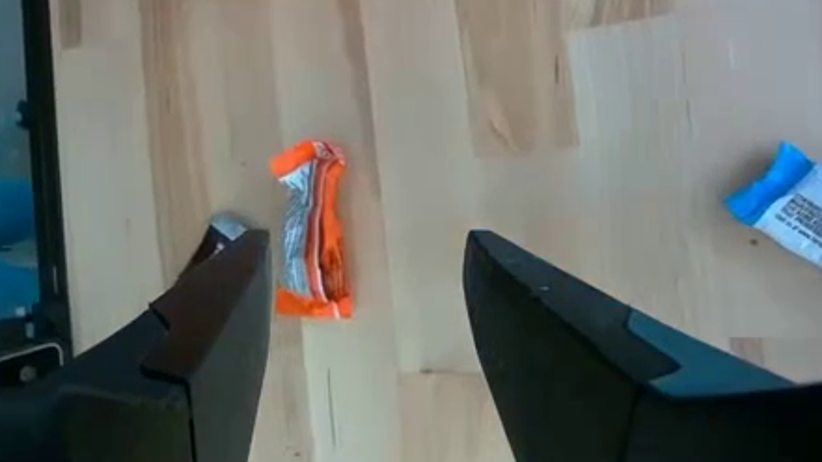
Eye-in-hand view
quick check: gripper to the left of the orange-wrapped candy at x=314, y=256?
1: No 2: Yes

1

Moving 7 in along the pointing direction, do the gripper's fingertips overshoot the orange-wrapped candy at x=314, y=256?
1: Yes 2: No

1

